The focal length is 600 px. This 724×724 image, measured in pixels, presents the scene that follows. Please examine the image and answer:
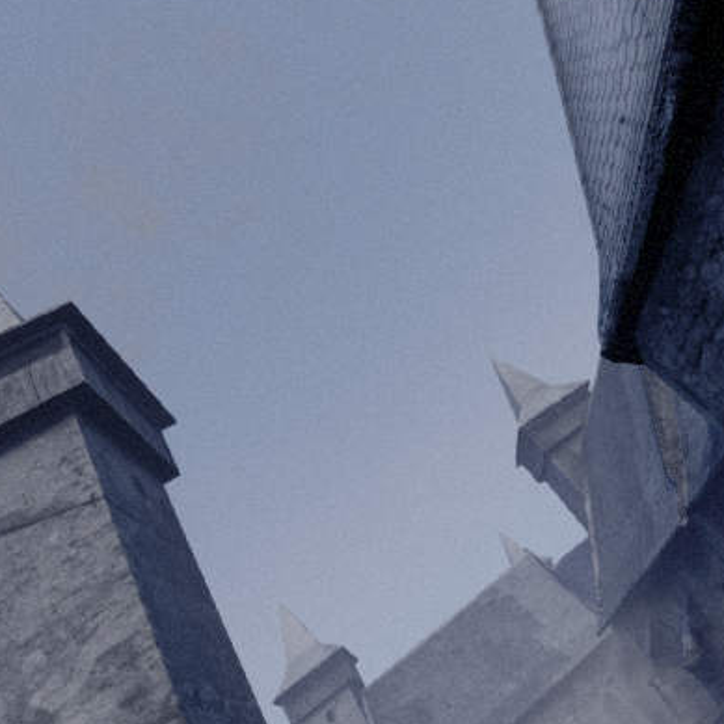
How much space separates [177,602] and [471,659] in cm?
2845

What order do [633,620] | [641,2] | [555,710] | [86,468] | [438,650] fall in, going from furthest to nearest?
[438,650], [555,710], [633,620], [86,468], [641,2]

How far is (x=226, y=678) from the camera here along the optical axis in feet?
32.8

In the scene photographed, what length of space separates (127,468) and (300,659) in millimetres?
29451

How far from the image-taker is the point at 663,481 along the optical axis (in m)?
14.3

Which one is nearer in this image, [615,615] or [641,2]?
[641,2]

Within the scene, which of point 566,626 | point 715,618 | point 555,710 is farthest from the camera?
point 566,626

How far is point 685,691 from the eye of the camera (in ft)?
60.5

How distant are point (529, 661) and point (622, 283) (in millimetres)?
33261

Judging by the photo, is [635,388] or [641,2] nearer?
[641,2]

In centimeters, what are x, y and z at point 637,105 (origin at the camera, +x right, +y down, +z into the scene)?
(160, -149, 313)

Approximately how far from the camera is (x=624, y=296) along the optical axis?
12.0 feet

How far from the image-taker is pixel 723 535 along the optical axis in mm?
12532

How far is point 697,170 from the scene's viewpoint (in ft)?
9.07

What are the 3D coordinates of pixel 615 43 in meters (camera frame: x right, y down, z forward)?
(1.65, -2.07, 3.49)

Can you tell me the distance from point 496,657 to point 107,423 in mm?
28867

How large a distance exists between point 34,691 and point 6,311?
7.49 metres

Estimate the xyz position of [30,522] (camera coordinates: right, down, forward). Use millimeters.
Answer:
(-4615, 2187, 9533)

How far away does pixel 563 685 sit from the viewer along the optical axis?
3030 cm

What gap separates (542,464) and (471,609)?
12966 mm

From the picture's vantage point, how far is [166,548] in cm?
1093

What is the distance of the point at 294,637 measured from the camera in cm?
3795
